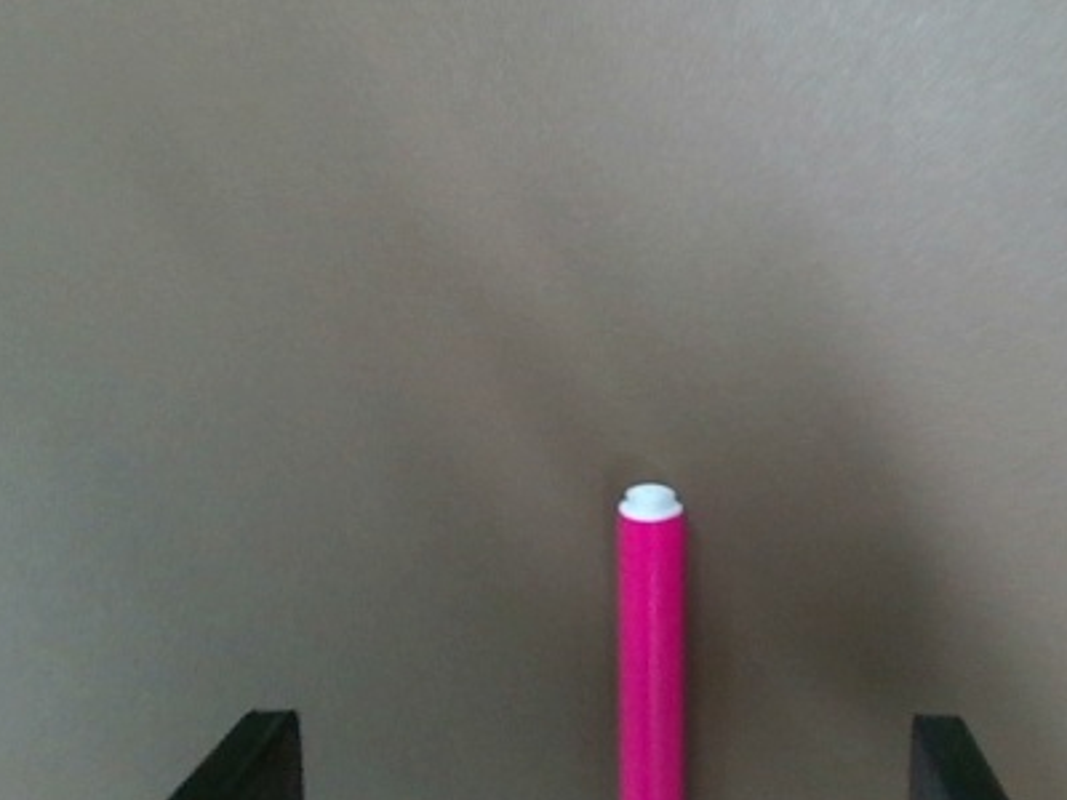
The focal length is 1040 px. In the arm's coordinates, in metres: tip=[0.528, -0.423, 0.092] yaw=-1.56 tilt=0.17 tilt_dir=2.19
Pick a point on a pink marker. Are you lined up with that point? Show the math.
Pink marker: at (652, 516)
Where the gripper would land: (685, 535)
Error right in the image ≈ -0.007 m
Error up in the image ≈ 0.005 m
Image right, in the arm's axes = (cos(yaw), sin(yaw)) = (cos(-1.56), sin(-1.56)) = (0.011, -1.000)
Image up, in the arm's axes = (-sin(yaw), cos(yaw)) = (1.000, 0.011)
Move = error right · image right + error up · image up = -0.007 · (0.011, -1.000) + 0.005 · (1.000, 0.011) = (0.005, 0.007) m
Target = tip + move = (0.528, -0.423) + (0.005, 0.007) = (0.533, -0.416) m
Length of the move = √(0.005² + 0.007²) = 0.009 m
Lined up (within 0.02 m)? 0.009 < 0.02, so yes
